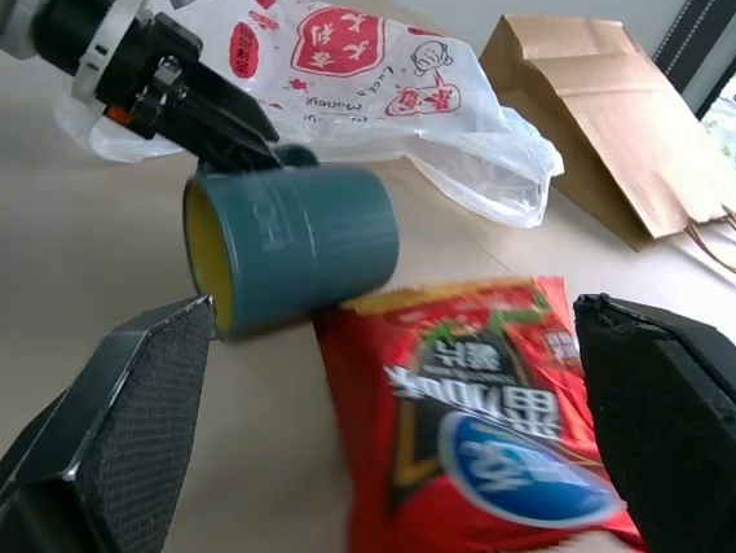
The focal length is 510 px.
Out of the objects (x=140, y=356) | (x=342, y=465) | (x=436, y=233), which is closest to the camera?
(x=140, y=356)

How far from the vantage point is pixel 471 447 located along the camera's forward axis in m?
0.164

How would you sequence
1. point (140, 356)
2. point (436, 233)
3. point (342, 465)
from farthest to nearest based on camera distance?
1. point (436, 233)
2. point (342, 465)
3. point (140, 356)

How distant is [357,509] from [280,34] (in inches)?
15.59

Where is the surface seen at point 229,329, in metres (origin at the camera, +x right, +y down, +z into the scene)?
(-0.061, 0.024, 0.224)

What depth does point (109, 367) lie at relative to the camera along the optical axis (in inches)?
2.61

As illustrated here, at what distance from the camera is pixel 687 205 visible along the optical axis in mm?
425

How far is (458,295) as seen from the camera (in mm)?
237

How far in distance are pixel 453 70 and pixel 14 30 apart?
29.3 cm

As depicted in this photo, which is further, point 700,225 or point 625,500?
point 700,225

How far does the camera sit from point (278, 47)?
433mm

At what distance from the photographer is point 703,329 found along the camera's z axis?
0.075m

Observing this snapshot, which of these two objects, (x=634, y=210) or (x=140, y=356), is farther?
(x=634, y=210)

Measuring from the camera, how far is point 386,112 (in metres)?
0.401

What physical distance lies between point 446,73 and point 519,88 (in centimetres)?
9.5

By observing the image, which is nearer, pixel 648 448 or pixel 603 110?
pixel 648 448

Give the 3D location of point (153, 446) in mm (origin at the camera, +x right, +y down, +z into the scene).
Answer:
(-30, 24, 70)

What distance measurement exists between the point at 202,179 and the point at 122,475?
182 millimetres

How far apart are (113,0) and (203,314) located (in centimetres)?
22.1

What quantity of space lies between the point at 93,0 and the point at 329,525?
0.253 m

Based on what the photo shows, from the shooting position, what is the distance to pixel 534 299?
9.68 inches

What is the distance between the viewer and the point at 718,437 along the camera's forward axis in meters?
0.063

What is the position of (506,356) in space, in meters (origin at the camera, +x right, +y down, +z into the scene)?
(0.057, 0.033, 0.213)
